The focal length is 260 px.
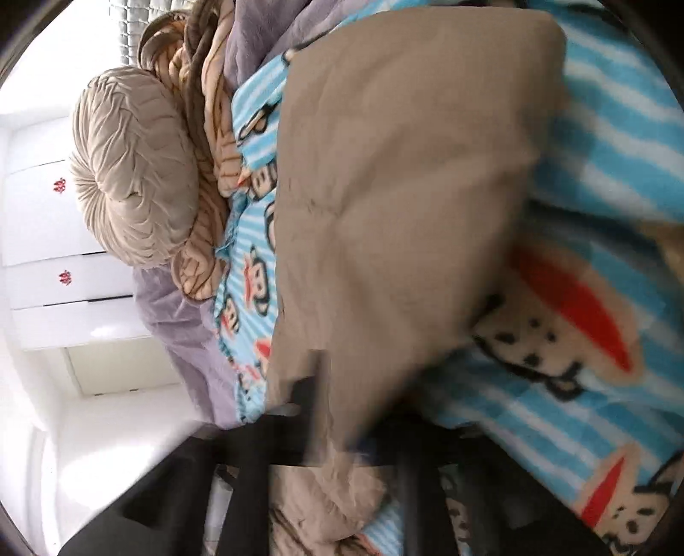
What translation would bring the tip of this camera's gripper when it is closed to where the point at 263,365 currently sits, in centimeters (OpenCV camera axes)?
(-7.8, 4.5, 13.7)

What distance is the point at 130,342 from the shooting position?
6.510ft

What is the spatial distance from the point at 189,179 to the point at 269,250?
17.3cm

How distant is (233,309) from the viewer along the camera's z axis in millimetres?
341

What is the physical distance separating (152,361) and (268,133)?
9.788 ft

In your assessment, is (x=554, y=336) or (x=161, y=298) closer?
(x=554, y=336)

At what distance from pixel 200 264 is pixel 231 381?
11.73 inches

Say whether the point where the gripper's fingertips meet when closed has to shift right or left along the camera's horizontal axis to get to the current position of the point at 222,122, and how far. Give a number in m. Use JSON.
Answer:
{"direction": "left", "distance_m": 0.126}

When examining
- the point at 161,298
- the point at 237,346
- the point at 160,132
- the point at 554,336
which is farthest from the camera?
the point at 161,298

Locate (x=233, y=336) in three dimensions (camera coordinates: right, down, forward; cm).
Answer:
(-14.7, 6.7, 35.4)

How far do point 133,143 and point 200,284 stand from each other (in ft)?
0.807

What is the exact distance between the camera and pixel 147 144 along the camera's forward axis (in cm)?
20.4

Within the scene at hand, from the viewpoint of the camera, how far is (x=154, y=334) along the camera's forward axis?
25.67 inches

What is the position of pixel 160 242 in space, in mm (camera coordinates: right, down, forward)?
(-239, -66, 294)

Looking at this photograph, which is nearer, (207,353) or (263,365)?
(263,365)

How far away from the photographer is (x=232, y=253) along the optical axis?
0.326m

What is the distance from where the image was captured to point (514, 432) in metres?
0.083

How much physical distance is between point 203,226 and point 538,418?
1.346 ft

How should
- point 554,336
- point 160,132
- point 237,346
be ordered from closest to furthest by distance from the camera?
point 554,336 → point 160,132 → point 237,346

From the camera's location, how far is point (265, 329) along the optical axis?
25.5 cm

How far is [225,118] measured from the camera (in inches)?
8.69

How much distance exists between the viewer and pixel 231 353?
402 mm

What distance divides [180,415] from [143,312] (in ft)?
7.418

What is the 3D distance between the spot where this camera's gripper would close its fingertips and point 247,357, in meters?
0.233

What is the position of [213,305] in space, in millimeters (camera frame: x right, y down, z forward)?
(-228, 28, 449)

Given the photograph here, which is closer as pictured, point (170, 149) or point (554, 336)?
point (554, 336)

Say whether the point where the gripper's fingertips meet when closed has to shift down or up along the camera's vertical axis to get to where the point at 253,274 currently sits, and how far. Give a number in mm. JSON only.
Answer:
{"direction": "up", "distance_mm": 53}
